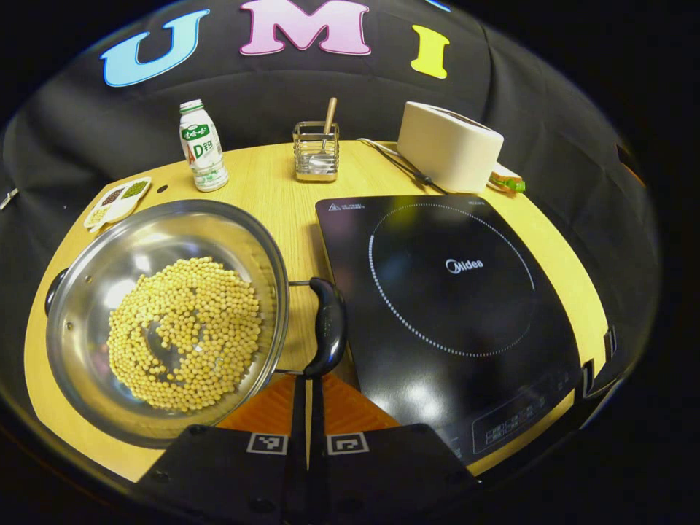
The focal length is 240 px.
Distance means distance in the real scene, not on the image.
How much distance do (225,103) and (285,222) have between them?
0.480 meters

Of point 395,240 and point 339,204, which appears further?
point 339,204

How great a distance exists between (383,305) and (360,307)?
18 mm

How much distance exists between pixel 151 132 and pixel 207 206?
521mm

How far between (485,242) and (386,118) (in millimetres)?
621

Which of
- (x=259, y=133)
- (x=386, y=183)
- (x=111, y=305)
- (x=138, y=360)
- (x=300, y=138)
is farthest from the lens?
(x=259, y=133)

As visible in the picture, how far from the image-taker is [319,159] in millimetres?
364

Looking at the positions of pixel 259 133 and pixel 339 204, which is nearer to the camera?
pixel 339 204

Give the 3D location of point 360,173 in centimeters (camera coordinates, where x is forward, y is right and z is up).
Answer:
(43.4, 2.7, 20.0)

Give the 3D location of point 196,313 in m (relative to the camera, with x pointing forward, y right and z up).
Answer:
(0.187, -0.148, -0.058)

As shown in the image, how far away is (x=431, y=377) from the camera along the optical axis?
0.139 m

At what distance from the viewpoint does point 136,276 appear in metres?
0.190

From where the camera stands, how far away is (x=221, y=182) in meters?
0.358

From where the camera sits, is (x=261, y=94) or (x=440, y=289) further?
(x=261, y=94)

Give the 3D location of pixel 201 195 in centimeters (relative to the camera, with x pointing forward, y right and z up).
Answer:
(34.8, -26.6, 14.5)

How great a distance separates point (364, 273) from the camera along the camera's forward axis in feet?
0.626

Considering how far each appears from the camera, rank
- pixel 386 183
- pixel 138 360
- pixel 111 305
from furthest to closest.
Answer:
pixel 386 183 → pixel 111 305 → pixel 138 360

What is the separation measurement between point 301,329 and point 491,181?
1.765 ft

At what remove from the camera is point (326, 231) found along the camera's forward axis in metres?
0.222

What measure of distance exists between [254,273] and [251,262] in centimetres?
1.3

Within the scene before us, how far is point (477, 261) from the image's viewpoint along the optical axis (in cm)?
21.6

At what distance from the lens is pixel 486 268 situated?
0.211 m

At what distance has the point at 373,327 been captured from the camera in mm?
161
